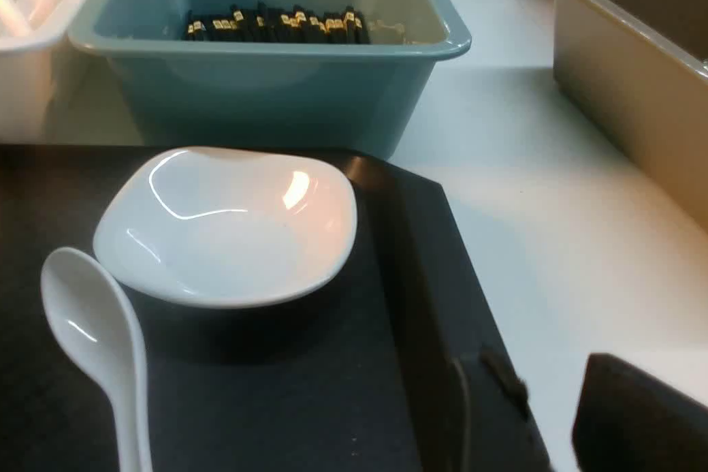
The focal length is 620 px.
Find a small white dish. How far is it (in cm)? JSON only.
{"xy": [229, 234], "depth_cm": 32.9}
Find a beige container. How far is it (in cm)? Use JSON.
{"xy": [645, 97], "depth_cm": 38.9}
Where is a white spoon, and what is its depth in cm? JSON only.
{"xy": [92, 328], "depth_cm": 27.3}
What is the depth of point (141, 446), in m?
0.227
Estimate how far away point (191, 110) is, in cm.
38.0
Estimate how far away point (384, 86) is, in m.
0.372
